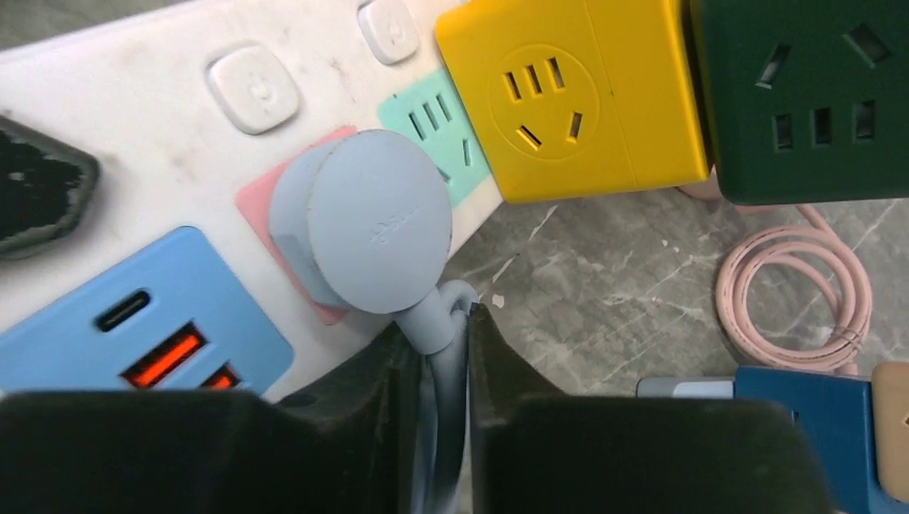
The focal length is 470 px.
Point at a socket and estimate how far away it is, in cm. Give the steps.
Position in the image: (421, 112)
Endpoints: (408, 88), (469, 194)
Size in the image = √((469 − 408)² + (194 − 88)²) = 122 px
Physical size ≈ 3.3 cm
Distance from the camera = focal length × physical size ÷ size in the image = 470 × 3.3 ÷ 122 = 12.7 cm
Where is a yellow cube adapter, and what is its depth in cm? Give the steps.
Position in the image: (569, 72)
Endpoints: (464, 105), (690, 80)
Size in the image = √((690 − 464)² + (105 − 80)²) = 227 px
Physical size ≈ 5.7 cm
Distance from the camera = focal length × physical size ÷ size in the image = 470 × 5.7 ÷ 227 = 11.8 cm
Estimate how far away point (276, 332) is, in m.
0.09
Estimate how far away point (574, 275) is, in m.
0.25
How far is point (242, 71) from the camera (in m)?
0.09
